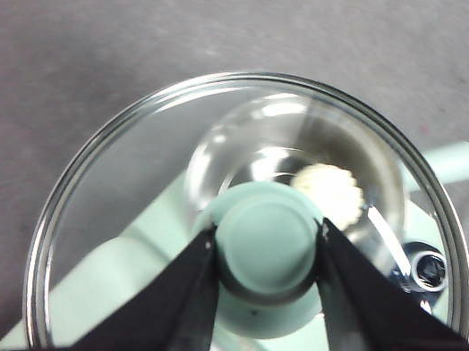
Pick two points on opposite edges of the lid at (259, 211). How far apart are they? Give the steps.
Real span ≈ 15.5 cm
Opposite edges: (43, 211), (454, 211)
Apparent span = 454 - 43 = 411 px
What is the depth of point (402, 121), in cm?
47.3
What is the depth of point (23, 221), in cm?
38.5
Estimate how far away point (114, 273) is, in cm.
29.8
